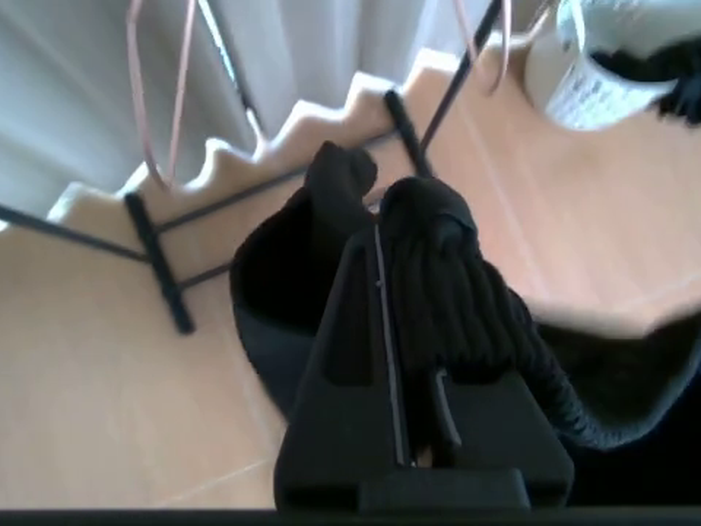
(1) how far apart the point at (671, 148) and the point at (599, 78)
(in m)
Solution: ~0.50 m.
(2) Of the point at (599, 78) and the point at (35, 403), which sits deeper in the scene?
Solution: The point at (35, 403).
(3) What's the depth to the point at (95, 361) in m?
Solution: ~1.24 m.
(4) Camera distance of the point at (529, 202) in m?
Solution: ~1.33 m.
